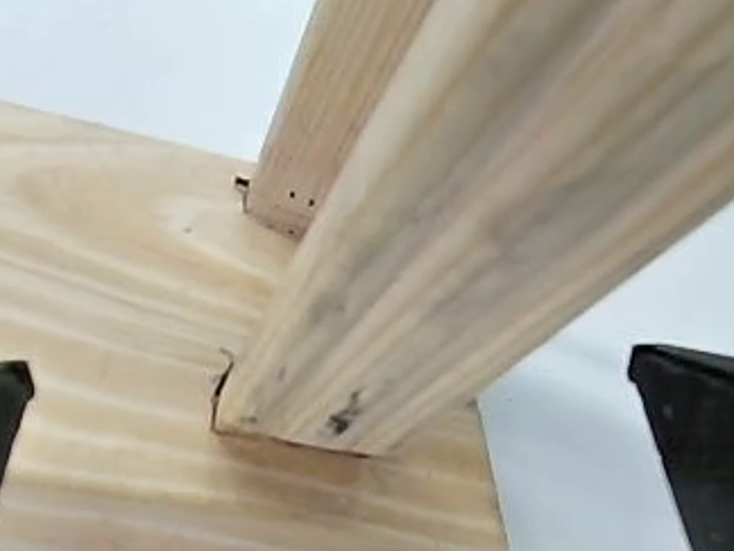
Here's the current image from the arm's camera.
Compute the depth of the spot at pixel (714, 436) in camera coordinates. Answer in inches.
Approx. 3.3 in.
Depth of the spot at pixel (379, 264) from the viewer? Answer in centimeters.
Approx. 9.5 cm.
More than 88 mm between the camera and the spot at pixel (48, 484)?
Yes.
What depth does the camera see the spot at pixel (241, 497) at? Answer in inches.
Approx. 5.1 in.
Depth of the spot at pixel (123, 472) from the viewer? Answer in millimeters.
Approx. 124 mm.
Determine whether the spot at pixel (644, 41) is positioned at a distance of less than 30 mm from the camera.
No.
